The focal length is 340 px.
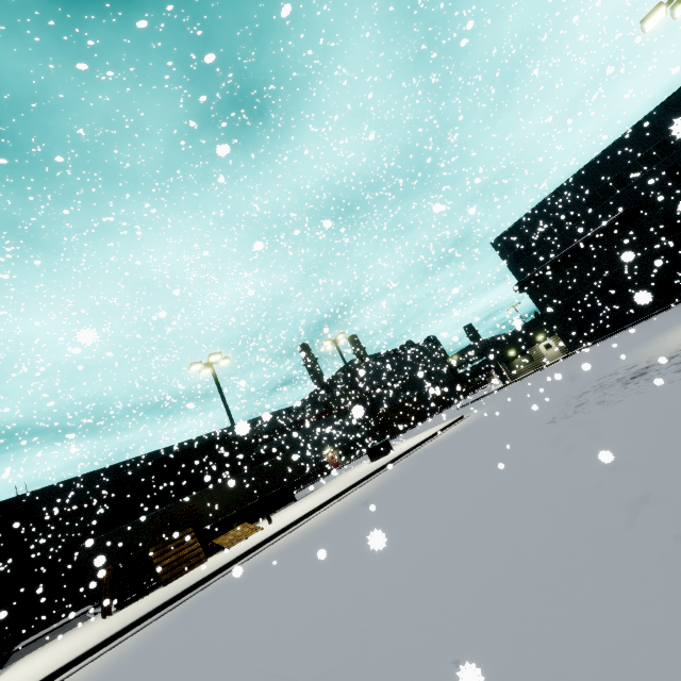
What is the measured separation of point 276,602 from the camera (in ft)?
20.3

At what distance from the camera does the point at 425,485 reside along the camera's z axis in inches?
376

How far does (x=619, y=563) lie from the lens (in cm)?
280

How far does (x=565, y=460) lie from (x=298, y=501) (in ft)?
70.3

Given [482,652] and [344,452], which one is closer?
[482,652]

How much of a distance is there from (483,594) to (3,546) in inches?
1605

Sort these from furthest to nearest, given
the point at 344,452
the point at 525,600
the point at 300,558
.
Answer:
the point at 344,452
the point at 300,558
the point at 525,600

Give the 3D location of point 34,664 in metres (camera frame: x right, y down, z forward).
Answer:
(-10.49, 11.11, 11.67)

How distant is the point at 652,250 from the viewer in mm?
30547

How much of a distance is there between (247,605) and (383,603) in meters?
4.27

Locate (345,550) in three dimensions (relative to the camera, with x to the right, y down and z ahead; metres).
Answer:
(0.10, 4.45, 7.21)

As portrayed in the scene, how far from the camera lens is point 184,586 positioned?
11.7 meters

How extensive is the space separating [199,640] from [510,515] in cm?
609

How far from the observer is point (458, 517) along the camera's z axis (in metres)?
5.74

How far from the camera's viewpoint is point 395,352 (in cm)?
7350

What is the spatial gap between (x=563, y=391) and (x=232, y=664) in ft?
46.5

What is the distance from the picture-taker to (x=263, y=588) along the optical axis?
7.53 meters

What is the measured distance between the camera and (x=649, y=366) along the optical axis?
394 inches

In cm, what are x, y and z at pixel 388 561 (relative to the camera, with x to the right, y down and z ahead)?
(76, 349, 538)

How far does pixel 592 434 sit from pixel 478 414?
17291 millimetres

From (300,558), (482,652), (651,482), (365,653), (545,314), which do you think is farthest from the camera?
(545,314)

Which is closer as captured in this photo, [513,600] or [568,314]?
[513,600]

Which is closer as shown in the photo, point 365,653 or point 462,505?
point 365,653
